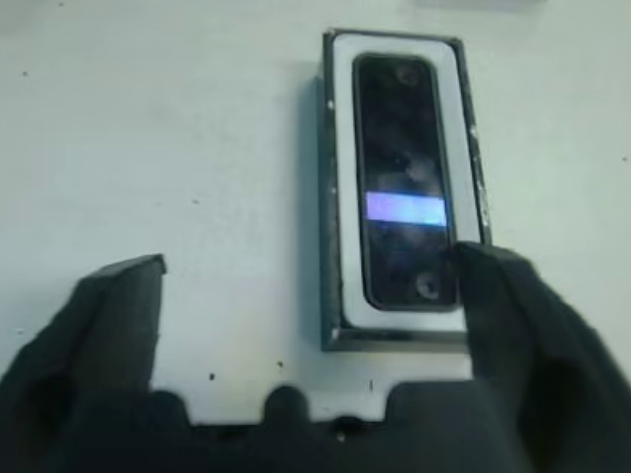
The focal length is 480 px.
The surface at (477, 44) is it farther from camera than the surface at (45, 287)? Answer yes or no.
yes

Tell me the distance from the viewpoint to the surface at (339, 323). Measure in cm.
12.8

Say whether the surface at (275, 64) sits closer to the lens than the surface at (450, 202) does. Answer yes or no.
no

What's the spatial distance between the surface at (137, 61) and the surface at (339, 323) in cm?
12.3

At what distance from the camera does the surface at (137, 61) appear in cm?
17.7

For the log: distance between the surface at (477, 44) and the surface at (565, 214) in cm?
8.0

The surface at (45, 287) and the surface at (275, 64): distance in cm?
11.3

